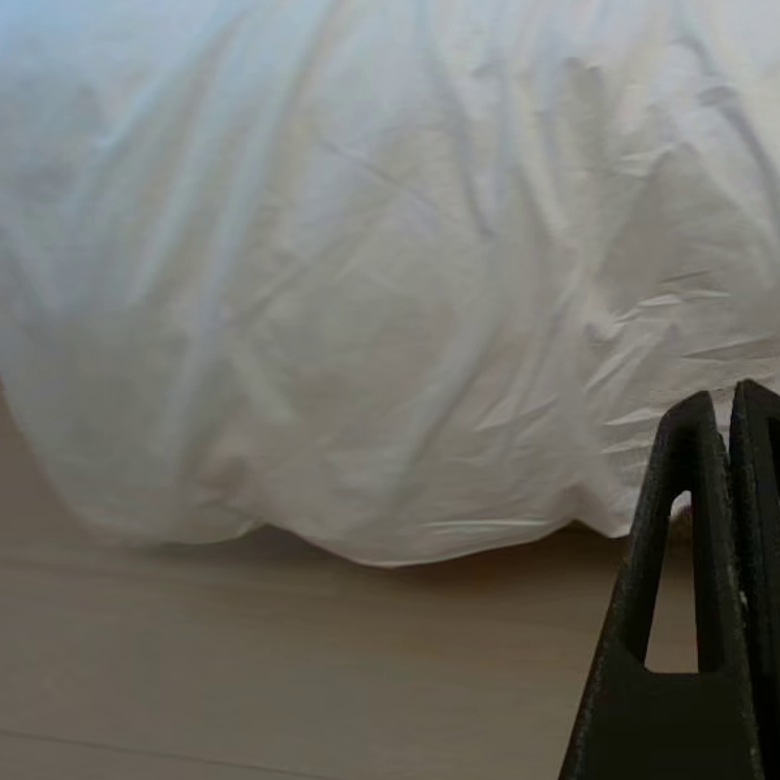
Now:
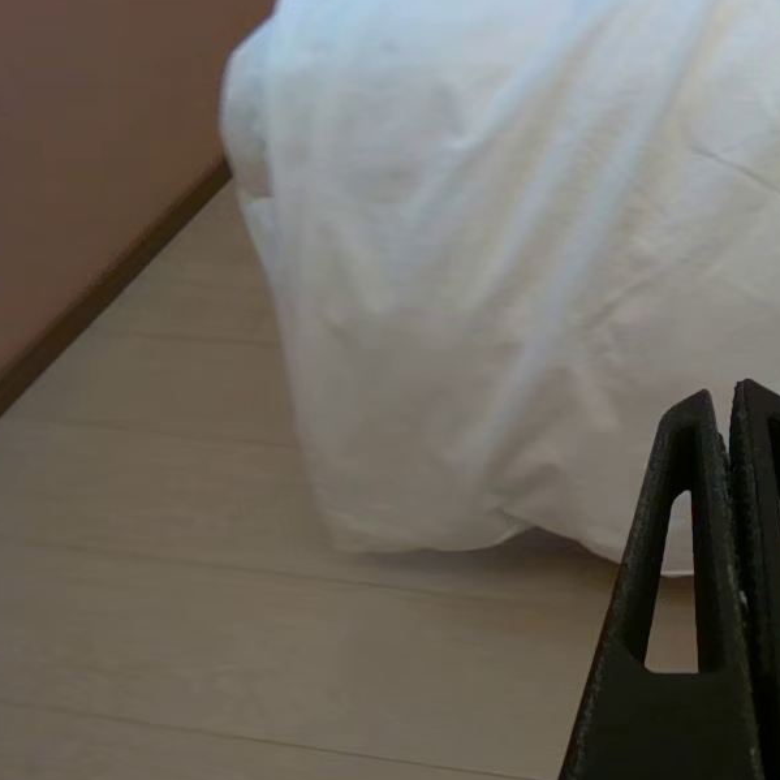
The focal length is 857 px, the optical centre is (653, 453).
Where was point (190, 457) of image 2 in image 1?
out of view
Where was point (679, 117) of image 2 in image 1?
[303, 115]
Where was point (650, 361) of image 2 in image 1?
[308, 355]
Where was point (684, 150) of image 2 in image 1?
[310, 147]
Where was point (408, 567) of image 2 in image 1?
[184, 561]
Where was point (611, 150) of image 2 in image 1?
[244, 148]
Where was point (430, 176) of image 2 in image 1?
[82, 175]
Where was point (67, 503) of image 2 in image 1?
out of view
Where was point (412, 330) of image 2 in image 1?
[88, 326]
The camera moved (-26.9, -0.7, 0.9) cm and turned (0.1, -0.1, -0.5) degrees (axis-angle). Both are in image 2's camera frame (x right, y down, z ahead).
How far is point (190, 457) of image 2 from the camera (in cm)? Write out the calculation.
Same point in image 1: out of view, so can't triangulate
Depth ≈ 113.0 cm
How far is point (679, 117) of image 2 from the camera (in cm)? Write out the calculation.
Same point in image 1: (303, 115)
Lens distortion: small
Corrected for the turn = (303, 115) rotated by (-0.1, 0.1, 0.5) degrees = (308, 114)
Disparity in x = 308 - 679 = -371 px
Pixels from centre = 308 - 653 = -345 px
Depth = (focal length * move right - pixels from centre * move ahead) / disparity = (857 * (-26.9) - (-345) * 0.9) / (-371) = (-23053.3 - (-310.5)) / (-371) = -22742.8 / (-371) = 61.3 cm
